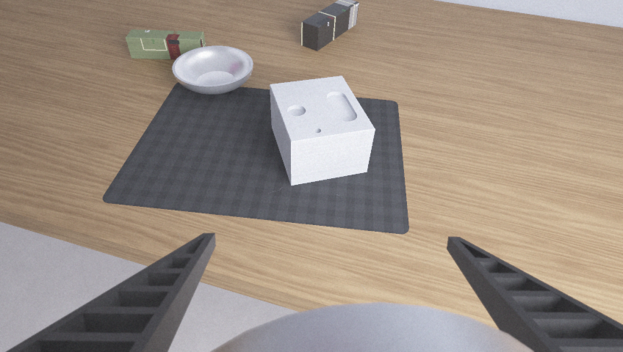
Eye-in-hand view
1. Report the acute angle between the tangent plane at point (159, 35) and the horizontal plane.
2°
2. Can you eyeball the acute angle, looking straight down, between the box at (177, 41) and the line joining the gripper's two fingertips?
0°
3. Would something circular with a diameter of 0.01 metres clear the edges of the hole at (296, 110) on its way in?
yes
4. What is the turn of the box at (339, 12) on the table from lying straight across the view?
56°
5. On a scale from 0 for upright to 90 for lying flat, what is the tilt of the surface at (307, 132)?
90°
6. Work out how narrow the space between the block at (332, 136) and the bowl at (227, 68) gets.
0.07 metres
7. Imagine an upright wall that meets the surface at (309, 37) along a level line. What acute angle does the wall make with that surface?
0°
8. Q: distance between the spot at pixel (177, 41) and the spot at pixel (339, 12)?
0.24 metres
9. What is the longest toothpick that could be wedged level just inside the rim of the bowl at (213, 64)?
0.09 metres
